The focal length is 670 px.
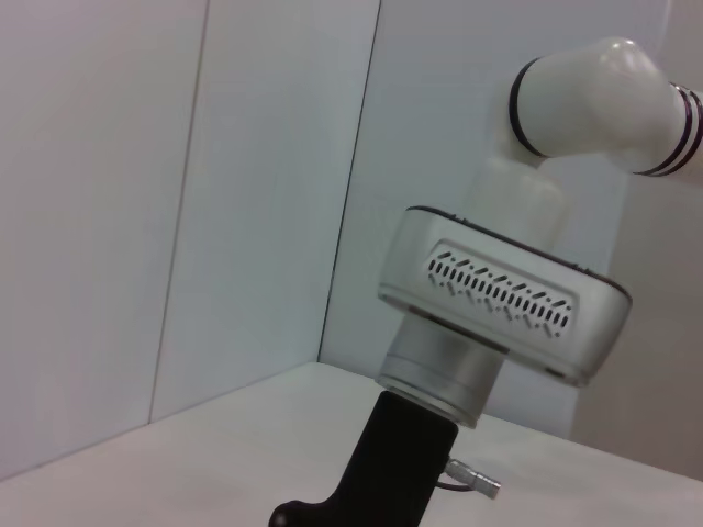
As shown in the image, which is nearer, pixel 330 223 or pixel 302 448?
pixel 302 448

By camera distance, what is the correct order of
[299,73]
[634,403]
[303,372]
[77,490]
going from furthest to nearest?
[634,403] > [303,372] > [299,73] > [77,490]

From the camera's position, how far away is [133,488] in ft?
1.92

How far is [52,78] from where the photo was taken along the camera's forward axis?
1.658ft

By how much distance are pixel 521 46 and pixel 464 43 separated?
0.08 meters

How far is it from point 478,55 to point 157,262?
0.56m

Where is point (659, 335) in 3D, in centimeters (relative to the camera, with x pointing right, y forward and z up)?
(79.5, 170.6, -17.3)

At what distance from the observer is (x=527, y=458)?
0.82 m

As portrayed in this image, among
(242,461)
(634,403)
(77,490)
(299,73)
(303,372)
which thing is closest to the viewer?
(77,490)

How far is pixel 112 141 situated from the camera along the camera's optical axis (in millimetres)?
575

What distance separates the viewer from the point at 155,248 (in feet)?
2.15

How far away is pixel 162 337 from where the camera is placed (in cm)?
69.3

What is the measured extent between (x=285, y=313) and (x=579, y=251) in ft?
1.35

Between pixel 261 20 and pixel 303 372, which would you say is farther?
pixel 303 372

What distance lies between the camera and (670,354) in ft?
5.59

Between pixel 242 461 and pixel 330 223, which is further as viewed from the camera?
pixel 330 223

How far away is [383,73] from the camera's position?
1005mm

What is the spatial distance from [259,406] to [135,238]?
0.956ft

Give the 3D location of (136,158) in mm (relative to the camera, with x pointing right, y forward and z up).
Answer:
(-187, 605, 98)

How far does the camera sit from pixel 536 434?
0.91 m

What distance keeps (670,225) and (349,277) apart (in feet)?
3.42

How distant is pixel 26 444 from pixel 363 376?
549 mm

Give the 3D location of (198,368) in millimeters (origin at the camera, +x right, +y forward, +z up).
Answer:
(-167, 765, -116)
